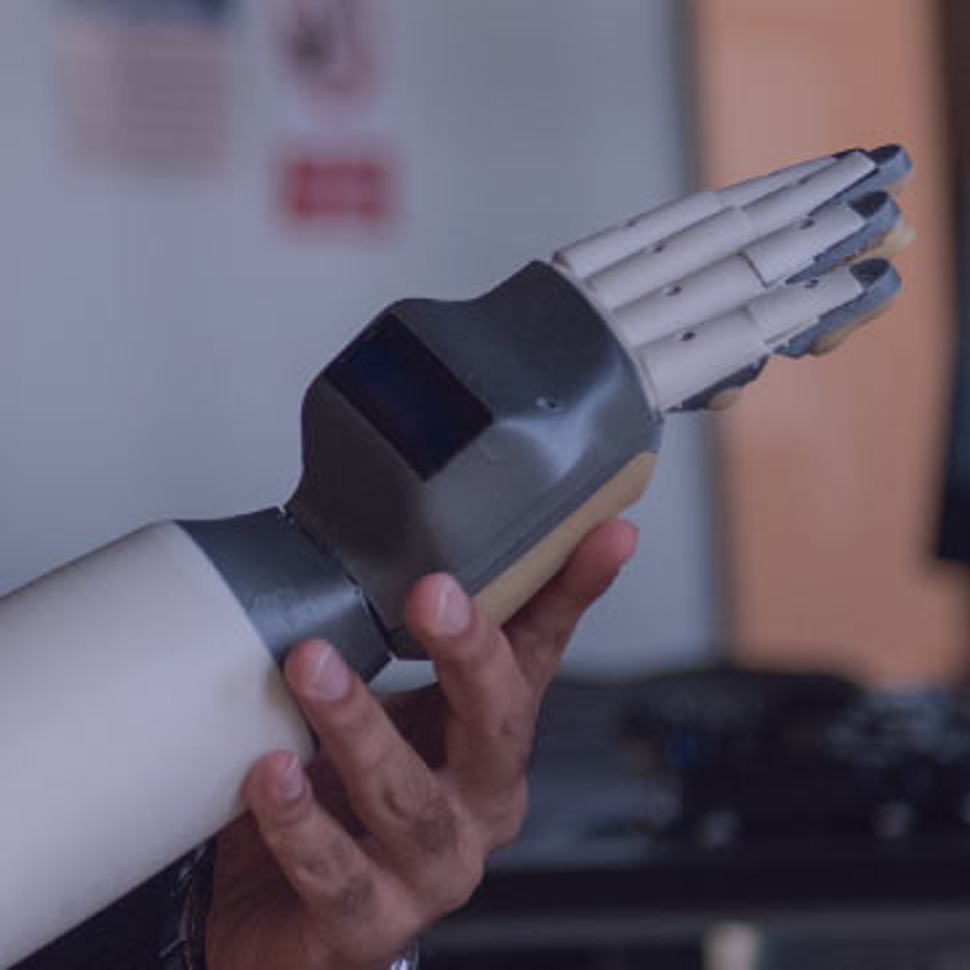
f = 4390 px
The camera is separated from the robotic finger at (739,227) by 101.8 centimetres.
